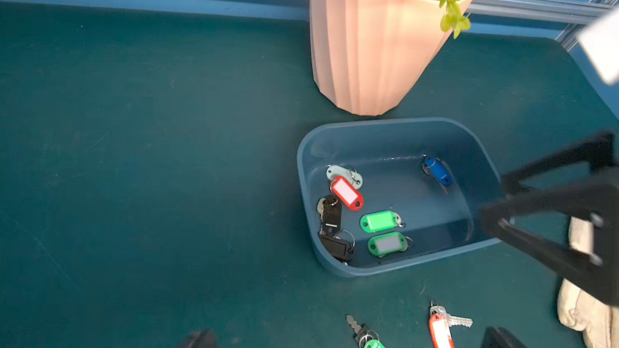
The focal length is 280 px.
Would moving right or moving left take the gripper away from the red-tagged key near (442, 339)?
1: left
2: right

1

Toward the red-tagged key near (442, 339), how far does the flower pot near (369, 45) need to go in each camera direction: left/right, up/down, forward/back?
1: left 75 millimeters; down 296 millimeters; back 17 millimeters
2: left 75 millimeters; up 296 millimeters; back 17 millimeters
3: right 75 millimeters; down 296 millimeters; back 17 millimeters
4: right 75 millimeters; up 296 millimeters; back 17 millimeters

3

